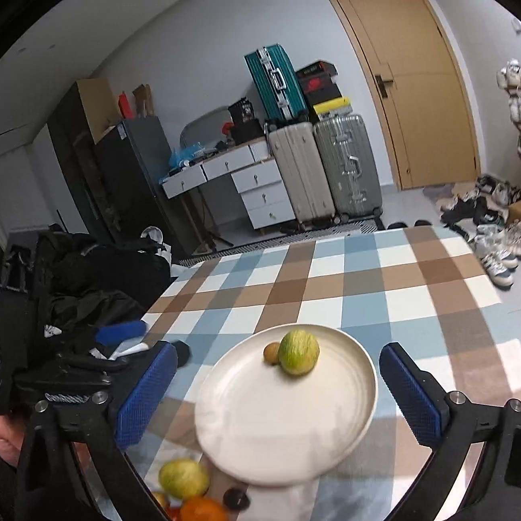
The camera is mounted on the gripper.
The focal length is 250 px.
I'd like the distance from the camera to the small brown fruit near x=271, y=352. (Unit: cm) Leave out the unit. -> 28.5
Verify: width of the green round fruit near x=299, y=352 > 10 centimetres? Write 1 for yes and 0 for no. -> 0
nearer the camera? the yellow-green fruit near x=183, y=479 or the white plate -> yellow-green fruit
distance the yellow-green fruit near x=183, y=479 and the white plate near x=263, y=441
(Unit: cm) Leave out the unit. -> 9.2
